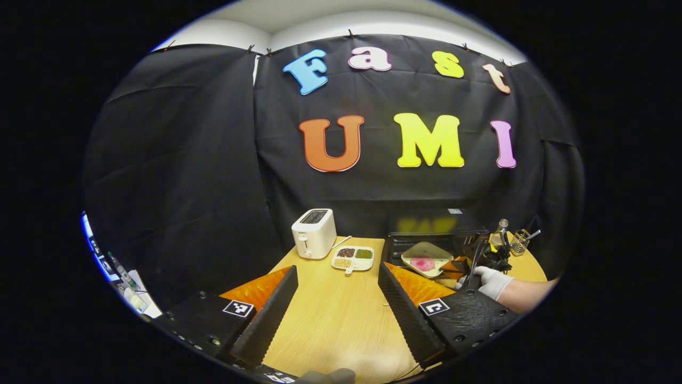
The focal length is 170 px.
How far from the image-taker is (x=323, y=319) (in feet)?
1.052

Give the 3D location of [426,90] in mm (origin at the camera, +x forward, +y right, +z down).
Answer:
(565, 403, -550)

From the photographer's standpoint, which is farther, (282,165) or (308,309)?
(282,165)

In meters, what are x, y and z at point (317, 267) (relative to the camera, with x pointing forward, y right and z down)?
(0.544, -0.077, 0.286)

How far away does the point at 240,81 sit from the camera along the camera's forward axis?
0.548 metres

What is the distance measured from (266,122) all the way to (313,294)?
0.821 meters

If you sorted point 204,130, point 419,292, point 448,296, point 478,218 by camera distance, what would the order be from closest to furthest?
point 448,296 < point 419,292 < point 478,218 < point 204,130

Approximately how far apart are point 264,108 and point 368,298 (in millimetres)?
972

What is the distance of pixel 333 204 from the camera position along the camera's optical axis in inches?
31.08

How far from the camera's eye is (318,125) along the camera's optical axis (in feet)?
2.342

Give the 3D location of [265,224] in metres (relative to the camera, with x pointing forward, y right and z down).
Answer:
(0.784, -0.371, 0.167)

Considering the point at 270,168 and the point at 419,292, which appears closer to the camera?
the point at 419,292

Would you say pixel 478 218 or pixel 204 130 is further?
pixel 204 130

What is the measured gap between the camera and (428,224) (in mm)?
438

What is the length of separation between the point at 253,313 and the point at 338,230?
762mm

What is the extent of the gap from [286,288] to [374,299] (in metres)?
0.393

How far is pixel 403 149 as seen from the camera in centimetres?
66.6

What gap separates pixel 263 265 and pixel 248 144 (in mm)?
693

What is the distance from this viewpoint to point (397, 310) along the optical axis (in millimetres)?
86

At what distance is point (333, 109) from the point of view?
27.12 inches

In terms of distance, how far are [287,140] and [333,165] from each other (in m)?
0.258

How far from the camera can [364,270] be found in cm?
51.3

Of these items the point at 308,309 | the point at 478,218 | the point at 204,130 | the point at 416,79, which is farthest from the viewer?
the point at 416,79
